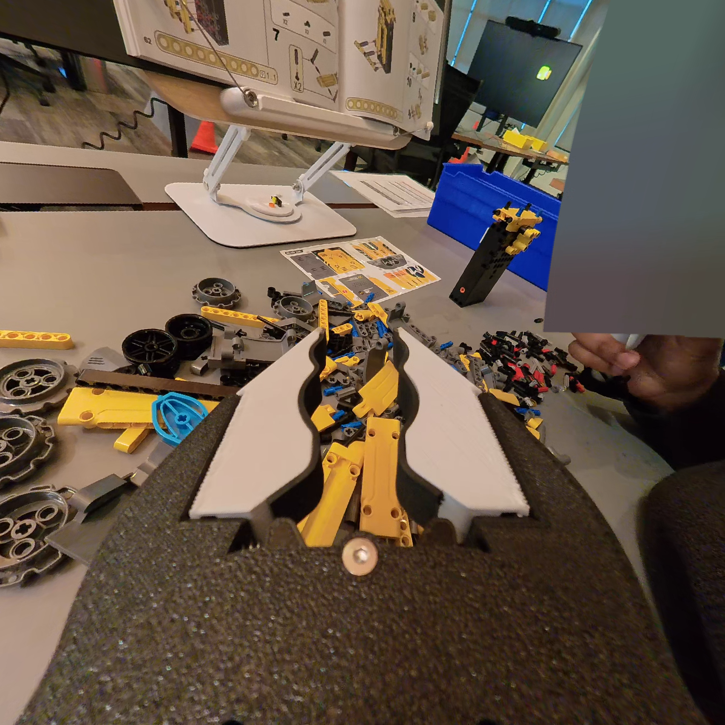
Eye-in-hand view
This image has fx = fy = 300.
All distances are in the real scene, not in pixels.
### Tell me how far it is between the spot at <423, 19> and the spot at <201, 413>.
roughly 48 centimeters

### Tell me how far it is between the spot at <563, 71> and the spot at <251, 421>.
roughly 629 centimeters

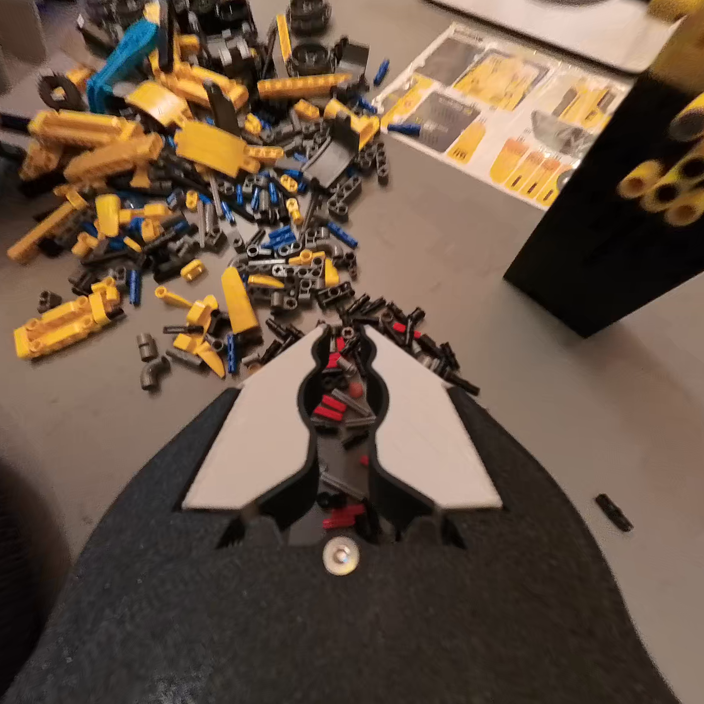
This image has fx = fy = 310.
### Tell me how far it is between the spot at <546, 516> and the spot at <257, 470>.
roughly 6 centimeters

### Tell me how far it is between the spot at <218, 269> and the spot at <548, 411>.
roughly 21 centimeters

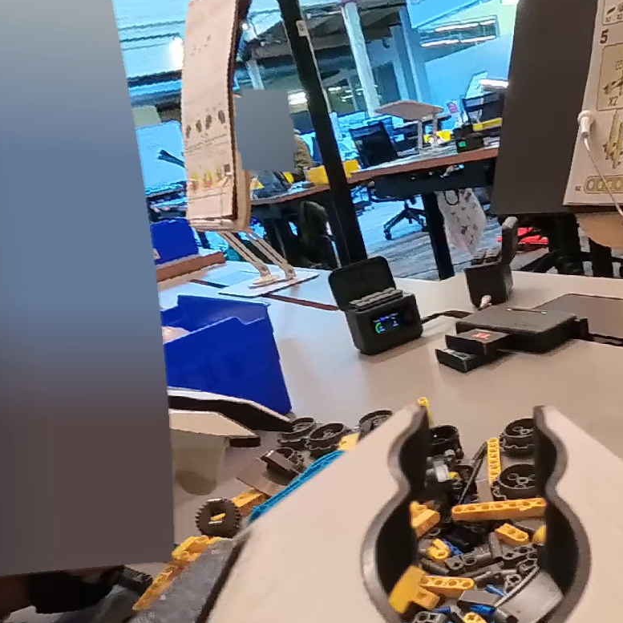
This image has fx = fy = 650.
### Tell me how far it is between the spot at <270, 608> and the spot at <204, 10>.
roughly 163 centimeters

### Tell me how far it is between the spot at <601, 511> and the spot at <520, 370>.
roughly 51 centimeters

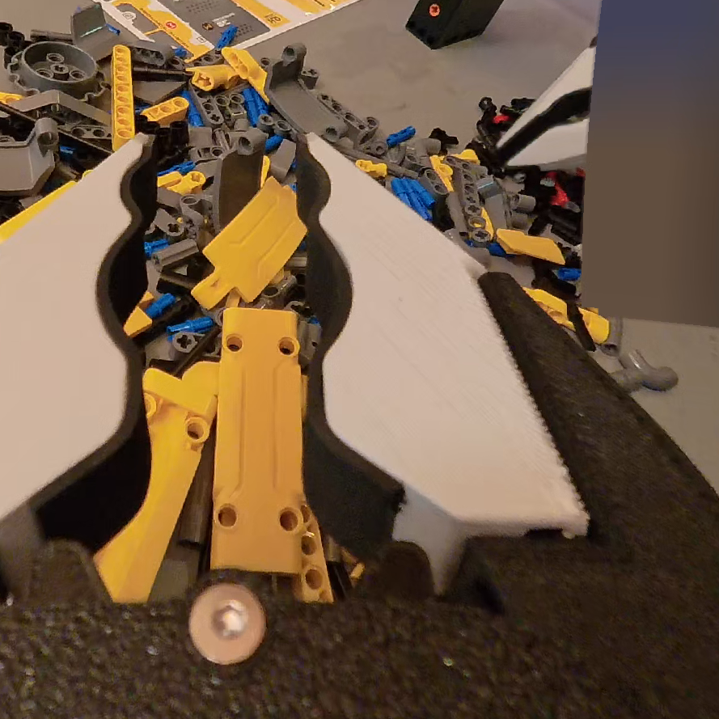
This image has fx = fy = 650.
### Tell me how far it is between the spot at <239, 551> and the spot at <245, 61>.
roughly 21 centimeters

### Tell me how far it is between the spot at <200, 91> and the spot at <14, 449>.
roughly 24 centimeters

